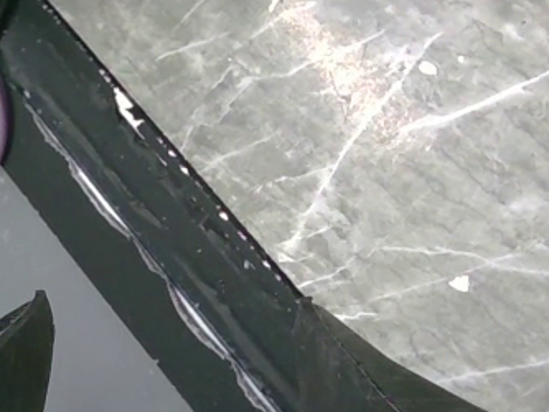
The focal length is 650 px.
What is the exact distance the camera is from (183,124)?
39.3 centimetres

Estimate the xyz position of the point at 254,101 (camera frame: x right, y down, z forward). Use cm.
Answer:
(-1.2, -5.8, 36.9)

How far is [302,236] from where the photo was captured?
370 millimetres

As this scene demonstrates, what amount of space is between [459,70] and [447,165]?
4.5 centimetres

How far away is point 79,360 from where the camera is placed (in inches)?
18.25

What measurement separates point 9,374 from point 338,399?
5.7 cm

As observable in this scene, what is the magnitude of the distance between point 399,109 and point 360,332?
0.122 m

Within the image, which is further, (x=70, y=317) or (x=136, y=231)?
(x=70, y=317)

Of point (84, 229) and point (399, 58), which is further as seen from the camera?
point (84, 229)

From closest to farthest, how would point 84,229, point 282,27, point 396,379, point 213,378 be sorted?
point 396,379 < point 282,27 < point 213,378 < point 84,229

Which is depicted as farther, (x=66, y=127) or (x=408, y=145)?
(x=66, y=127)

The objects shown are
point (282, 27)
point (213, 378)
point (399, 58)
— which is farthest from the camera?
point (213, 378)

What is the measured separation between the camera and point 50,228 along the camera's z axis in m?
0.454

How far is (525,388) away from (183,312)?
0.198 metres

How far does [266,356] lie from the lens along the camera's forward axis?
39.1 cm

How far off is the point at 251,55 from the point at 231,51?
0.042 feet

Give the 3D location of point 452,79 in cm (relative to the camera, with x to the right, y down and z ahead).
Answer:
(8.3, -5.9, 32.1)

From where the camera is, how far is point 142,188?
412 mm

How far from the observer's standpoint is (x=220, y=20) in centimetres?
37.0

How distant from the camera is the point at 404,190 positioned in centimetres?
34.0

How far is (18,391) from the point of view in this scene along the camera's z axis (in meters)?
0.115

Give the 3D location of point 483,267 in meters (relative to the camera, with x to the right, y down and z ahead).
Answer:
(0.101, 0.031, 0.329)

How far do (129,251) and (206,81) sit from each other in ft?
0.408
